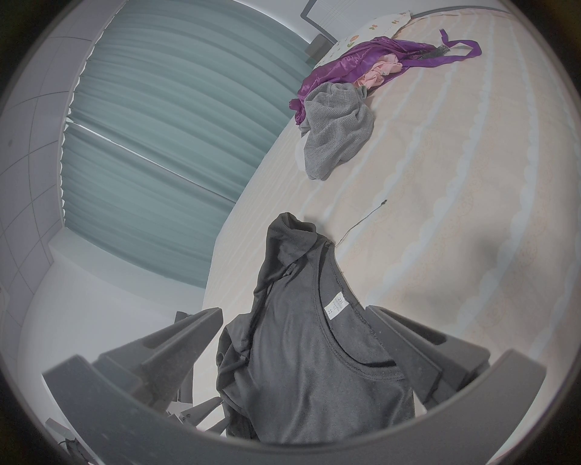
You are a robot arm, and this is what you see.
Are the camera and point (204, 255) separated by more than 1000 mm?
Yes.
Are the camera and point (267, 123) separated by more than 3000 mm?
No.
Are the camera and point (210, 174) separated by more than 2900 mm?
No.
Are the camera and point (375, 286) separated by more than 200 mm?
No.
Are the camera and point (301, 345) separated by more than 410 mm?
No.
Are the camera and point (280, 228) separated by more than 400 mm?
No.
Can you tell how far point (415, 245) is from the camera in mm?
Depth: 131 mm.
